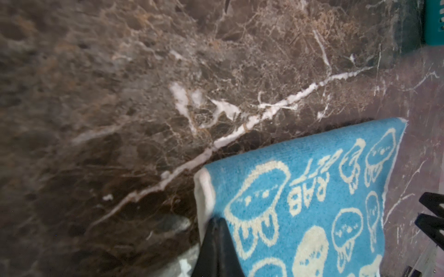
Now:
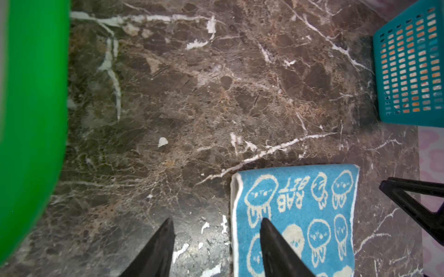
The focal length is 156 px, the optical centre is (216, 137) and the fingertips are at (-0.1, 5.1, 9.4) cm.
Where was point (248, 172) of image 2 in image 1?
[228, 163]
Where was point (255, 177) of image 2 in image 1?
[243, 173]
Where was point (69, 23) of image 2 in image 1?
out of view
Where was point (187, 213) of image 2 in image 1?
out of view
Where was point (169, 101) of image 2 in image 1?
out of view
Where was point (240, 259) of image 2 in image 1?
out of view
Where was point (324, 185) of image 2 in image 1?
[357, 157]
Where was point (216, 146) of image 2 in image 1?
[136, 123]
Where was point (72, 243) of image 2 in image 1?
out of view
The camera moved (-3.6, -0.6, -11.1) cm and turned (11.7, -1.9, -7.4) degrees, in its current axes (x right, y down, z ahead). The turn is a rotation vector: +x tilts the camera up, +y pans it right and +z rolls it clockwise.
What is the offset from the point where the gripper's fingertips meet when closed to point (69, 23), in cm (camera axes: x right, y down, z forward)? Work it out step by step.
Match in image 1: out of view, so can't triangulate
Estimated depth: about 12.5 cm
Right of the camera: about -11.8 cm
Down from the camera: about -8.6 cm
From the fingertips = (right, down, depth) - fingertips = (-11.8, -8.6, 12.5) - (-0.1, 5.1, 9.4) = (-11.7, -13.7, 3.1) cm
Would closing now pinch that exact spot? no
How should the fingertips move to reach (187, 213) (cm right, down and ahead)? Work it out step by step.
Match in image 1: out of view, so can't triangulate
Estimated depth: about 16.9 cm
Right of the camera: about -3.1 cm
Down from the camera: about 7.6 cm
From the fingertips = (right, down, depth) - fingertips = (-3.1, 7.6, 16.9) - (-0.1, 5.1, 9.4) = (-3.0, 2.5, 7.5) cm
Would closing now pinch that exact spot? no
